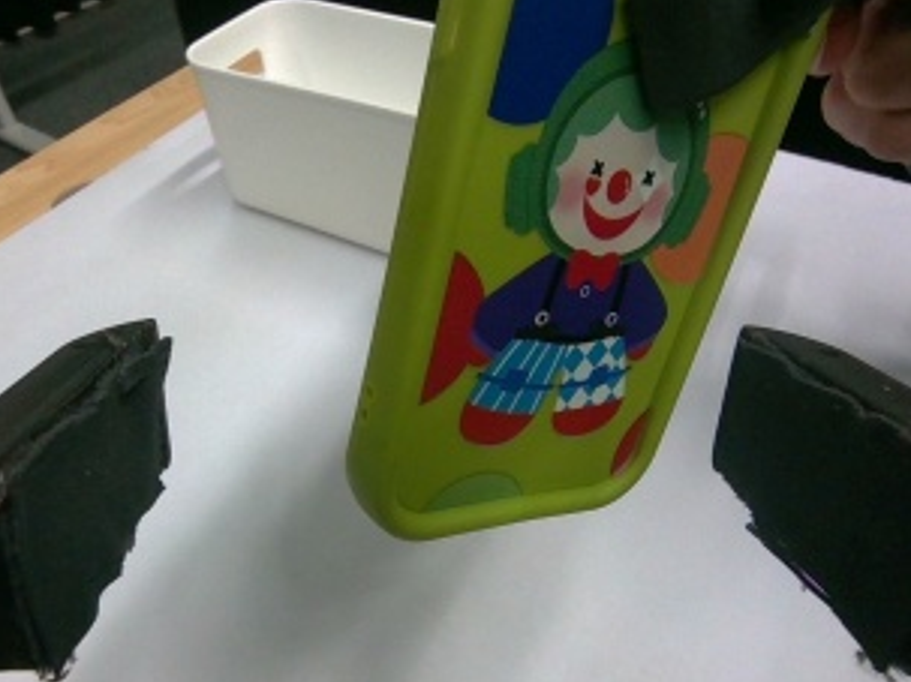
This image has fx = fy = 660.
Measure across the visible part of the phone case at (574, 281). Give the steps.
Actual size ≈ 9.5 cm
Edge pixels: (526, 519), (628, 24)
Size in pixels = sqrt((628 - 526)^2 + (519 - 24)^2) = 505 px
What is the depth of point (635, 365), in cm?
13.5
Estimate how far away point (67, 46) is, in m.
2.07
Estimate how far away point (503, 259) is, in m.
0.11
